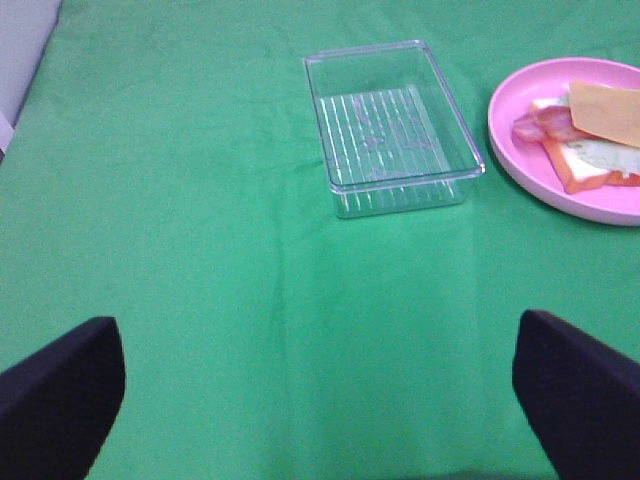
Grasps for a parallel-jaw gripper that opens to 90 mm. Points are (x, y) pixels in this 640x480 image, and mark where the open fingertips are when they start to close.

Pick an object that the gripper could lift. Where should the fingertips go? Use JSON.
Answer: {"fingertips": [[420, 125], [462, 104]]}

